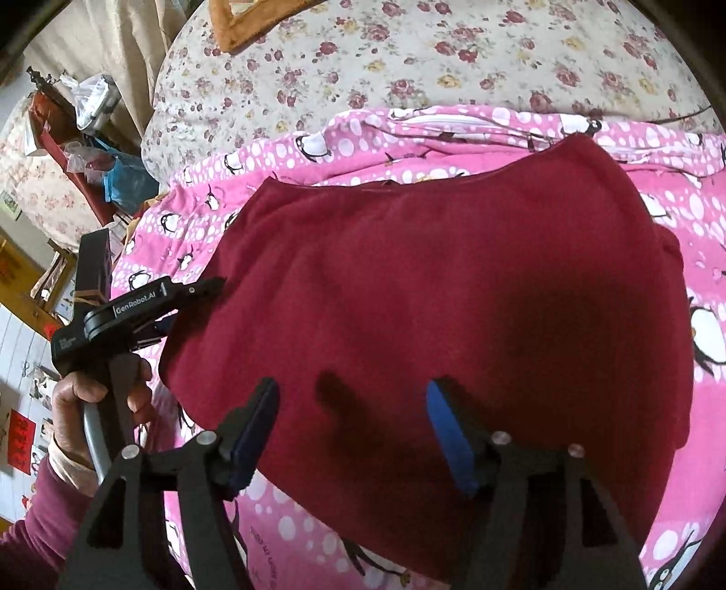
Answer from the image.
Along the viewing direction, how far away is the dark red garment @ (431, 291)?
roughly 0.136 metres
Along the viewing direction, how far away is pixel (473, 399)?
roughly 0.101 metres
Along the viewing direction, how far away is pixel (549, 333)?
roughly 0.096 metres
Along the viewing direction, how far away is pixel (356, 169)?
roughly 0.315 metres
